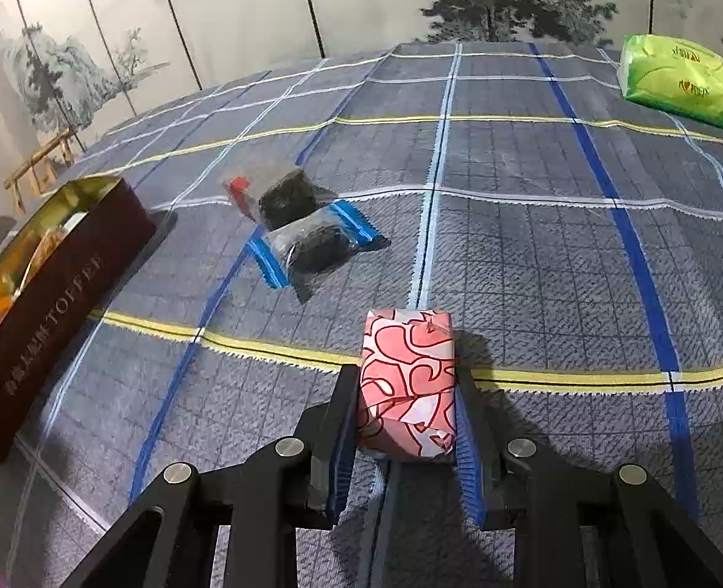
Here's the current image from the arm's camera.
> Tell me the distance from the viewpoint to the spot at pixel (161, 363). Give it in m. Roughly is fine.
0.17 m
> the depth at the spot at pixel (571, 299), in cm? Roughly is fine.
14 cm
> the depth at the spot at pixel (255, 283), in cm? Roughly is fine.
19 cm
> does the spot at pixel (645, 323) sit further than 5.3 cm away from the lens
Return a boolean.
True
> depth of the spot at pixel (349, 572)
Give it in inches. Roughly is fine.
4 in
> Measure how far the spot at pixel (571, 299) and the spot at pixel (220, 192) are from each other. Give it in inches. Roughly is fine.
10 in
